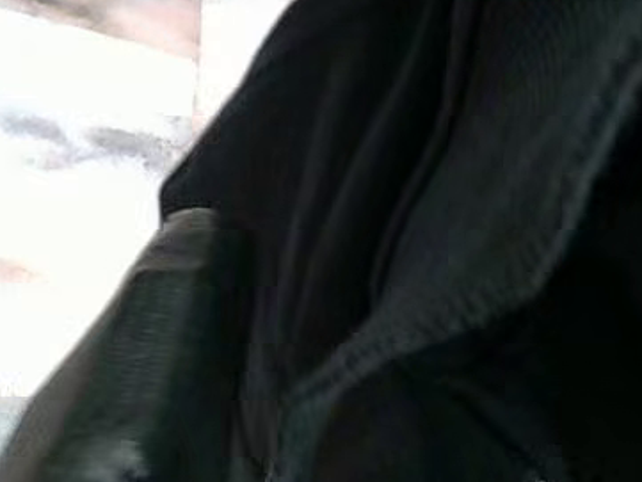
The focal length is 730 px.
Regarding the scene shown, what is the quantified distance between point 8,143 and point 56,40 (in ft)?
0.578

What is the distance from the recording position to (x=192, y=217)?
8.9 centimetres

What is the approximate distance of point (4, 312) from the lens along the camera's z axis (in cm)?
73.9

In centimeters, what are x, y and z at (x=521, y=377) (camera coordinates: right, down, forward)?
(2.8, 1.9, 9.9)

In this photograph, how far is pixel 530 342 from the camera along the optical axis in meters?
0.095

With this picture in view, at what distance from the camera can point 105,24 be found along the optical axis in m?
0.969

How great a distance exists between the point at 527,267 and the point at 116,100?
0.911 m

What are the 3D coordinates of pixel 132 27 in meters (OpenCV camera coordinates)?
(-0.260, -0.294, 0.979)

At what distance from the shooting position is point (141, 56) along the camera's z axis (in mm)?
959

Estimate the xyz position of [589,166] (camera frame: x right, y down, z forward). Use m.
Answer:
(0.021, -0.006, 0.056)

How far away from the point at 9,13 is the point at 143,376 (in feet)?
3.293

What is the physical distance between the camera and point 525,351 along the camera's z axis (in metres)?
0.097

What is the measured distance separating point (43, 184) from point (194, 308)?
81.9 centimetres

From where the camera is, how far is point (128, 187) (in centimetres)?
85.3

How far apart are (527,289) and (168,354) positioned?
0.103 ft

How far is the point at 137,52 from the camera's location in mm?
960

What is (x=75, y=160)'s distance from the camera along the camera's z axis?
0.851m
